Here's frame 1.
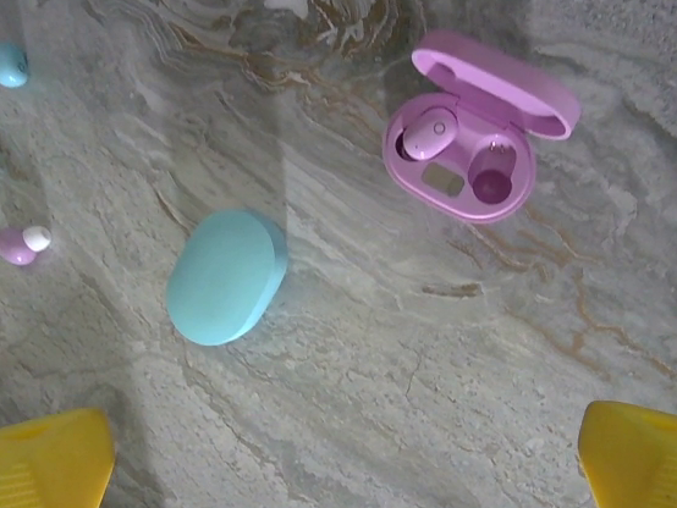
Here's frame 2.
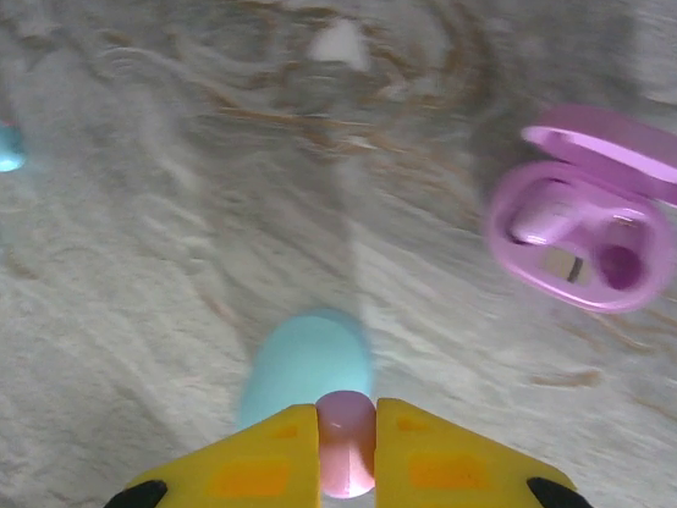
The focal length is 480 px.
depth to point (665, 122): 6.3 inches
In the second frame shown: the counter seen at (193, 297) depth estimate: 7.7 inches
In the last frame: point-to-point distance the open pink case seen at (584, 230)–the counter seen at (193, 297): 5.8 inches
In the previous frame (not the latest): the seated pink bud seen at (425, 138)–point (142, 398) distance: 7.1 inches
